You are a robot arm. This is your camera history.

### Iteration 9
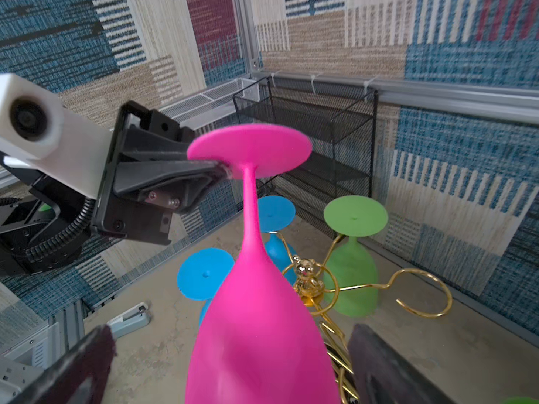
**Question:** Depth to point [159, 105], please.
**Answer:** Point [159, 105] sits about 0.631 m away.

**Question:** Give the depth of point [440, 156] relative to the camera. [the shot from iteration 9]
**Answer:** Somewhere near 0.523 m.


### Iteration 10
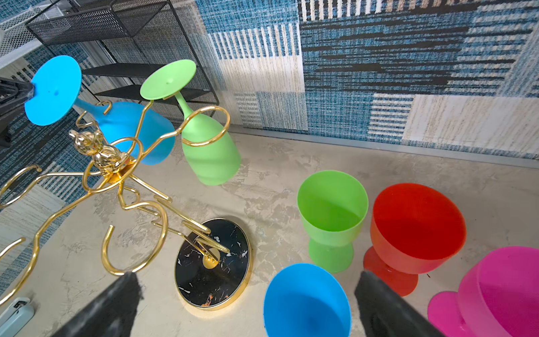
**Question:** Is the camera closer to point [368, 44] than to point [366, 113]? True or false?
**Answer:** True.

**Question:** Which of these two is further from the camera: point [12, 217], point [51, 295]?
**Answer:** The farther one is point [12, 217].

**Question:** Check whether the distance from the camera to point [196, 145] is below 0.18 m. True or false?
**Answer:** False.

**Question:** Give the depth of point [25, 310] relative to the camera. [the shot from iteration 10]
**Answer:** I'd say 0.438 m.

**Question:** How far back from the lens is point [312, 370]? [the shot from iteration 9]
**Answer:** 0.109 m.

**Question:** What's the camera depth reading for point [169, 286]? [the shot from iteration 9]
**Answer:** About 0.676 m from the camera.

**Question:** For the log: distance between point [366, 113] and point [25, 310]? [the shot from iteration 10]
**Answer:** Around 0.831 m, point to point.

